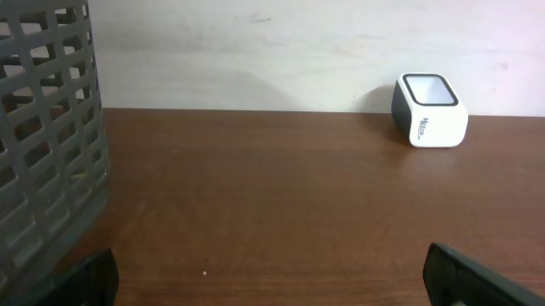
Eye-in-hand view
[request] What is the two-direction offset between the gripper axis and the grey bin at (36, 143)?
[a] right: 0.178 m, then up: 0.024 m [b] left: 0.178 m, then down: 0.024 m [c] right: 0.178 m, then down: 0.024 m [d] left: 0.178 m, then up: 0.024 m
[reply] [b]
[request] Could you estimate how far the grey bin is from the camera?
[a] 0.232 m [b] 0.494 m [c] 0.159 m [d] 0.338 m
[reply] [a]
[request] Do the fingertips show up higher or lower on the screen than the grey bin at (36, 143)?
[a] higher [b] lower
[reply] [b]
